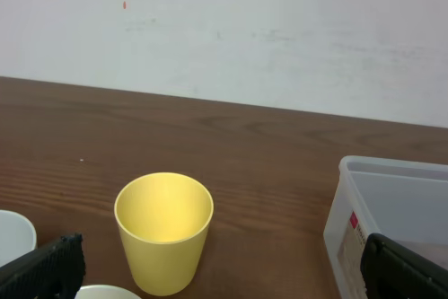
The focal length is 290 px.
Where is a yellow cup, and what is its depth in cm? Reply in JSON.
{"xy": [164, 202], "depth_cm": 26.1}
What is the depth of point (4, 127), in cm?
44.4
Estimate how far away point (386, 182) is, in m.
0.288
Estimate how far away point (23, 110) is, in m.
0.493
